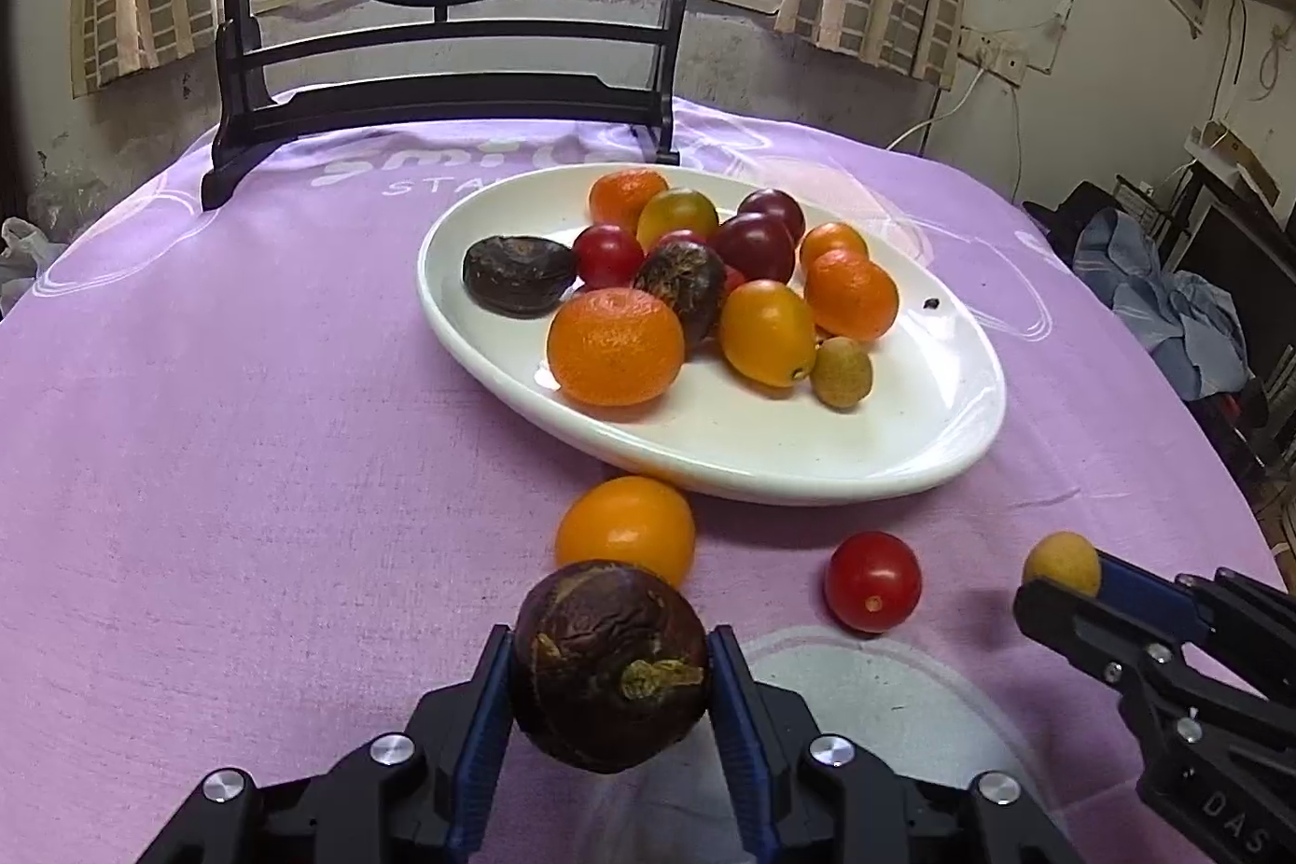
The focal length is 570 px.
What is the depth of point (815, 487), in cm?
14.3
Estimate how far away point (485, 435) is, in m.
0.192
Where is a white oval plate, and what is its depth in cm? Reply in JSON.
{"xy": [926, 438], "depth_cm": 20.1}
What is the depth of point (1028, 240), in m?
0.404
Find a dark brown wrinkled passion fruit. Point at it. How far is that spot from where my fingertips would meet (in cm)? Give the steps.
Where the fingertips would meet: at (608, 651), depth: about 13.1 cm
Dark brown wrinkled passion fruit: at (611, 667), depth: about 10.1 cm
Ahead = object depth - fingertip depth = 10.1 - 13.1 = -3.0 cm
Right of the fingertips: about 0.1 cm
Down from the fingertips: about -0.5 cm
Total distance = sqrt(ahead^2 + right^2 + down^2) = sqrt((-3.0)^2 + 0.1^2 + (-0.5)^2) = 3.0 cm
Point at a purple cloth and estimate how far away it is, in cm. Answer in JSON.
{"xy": [152, 466], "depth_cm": 16.3}
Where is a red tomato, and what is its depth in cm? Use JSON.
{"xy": [872, 583], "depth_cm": 14.5}
